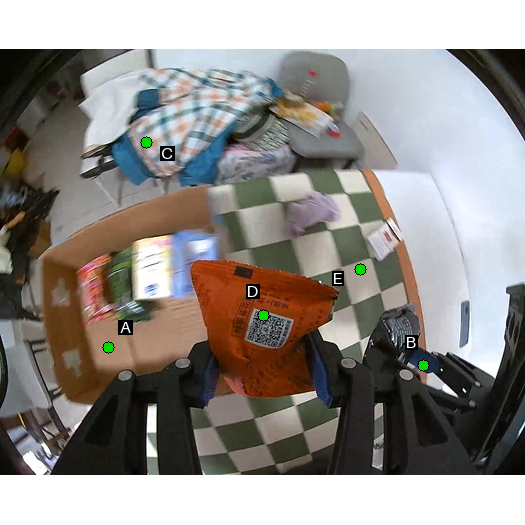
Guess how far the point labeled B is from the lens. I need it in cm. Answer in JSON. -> {"result_cm": 14.1}
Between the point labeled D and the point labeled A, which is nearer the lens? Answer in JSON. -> {"result": "point labeled D"}
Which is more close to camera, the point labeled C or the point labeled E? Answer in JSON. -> {"result": "point labeled E"}
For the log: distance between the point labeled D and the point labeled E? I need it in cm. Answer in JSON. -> {"result_cm": 34.2}
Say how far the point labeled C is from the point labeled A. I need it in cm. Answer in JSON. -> {"result_cm": 75.9}
